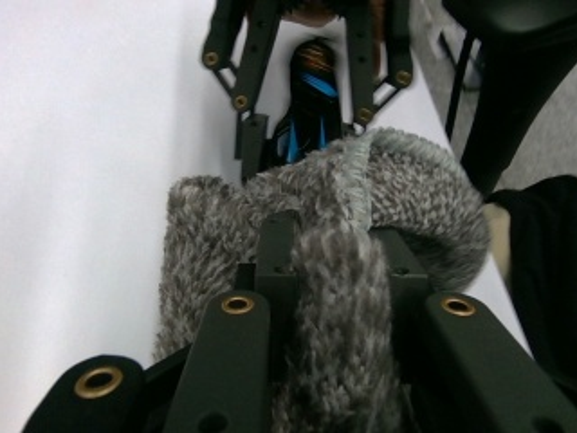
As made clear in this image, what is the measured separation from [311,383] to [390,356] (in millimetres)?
15

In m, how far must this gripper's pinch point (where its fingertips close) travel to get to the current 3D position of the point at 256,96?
0.095

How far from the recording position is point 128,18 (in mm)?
299

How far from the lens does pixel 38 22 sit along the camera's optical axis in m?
0.294

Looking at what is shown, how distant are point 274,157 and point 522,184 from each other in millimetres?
1030

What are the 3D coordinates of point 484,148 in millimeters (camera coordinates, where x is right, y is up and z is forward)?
(219, 76, 436)

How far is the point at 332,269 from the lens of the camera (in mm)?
74

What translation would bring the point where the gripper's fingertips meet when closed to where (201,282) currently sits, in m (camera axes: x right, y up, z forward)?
(-0.033, -0.011, -0.011)

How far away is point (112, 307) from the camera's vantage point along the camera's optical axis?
0.626ft

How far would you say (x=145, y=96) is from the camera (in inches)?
10.21

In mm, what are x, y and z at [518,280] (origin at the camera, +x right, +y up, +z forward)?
(175, -49, 296)

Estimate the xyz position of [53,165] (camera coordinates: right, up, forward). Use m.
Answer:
(-0.140, 0.031, 0.230)

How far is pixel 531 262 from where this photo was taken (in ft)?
0.983

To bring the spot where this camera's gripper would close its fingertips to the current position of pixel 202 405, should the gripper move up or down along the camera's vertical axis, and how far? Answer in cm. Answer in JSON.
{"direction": "down", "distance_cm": 1.7}

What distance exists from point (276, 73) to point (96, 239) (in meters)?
0.160

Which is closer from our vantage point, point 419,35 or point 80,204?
point 80,204

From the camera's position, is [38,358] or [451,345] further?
[38,358]

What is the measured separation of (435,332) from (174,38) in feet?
0.960

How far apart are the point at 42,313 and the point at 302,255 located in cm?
16.8

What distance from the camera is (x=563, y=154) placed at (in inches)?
42.15

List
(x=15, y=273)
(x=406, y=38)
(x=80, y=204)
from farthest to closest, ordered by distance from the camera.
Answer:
(x=80, y=204) > (x=15, y=273) > (x=406, y=38)

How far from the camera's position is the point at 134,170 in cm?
23.0

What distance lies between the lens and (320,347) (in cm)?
7.1

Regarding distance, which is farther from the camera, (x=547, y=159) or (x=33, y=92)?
(x=547, y=159)

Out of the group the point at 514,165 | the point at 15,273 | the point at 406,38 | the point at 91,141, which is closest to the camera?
the point at 406,38

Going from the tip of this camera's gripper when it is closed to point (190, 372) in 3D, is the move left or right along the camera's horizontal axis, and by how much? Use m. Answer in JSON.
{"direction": "left", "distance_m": 0.024}
